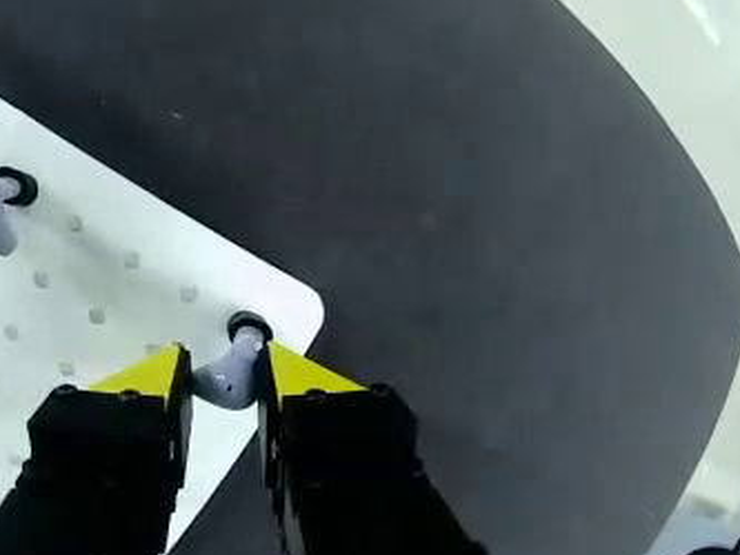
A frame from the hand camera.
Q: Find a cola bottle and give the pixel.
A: not in view
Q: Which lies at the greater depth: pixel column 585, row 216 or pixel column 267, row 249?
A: pixel column 585, row 216
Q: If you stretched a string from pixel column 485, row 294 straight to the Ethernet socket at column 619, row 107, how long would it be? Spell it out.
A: not in this picture
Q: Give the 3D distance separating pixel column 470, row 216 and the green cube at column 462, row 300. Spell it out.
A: not in frame
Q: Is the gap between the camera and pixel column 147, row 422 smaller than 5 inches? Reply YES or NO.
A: YES
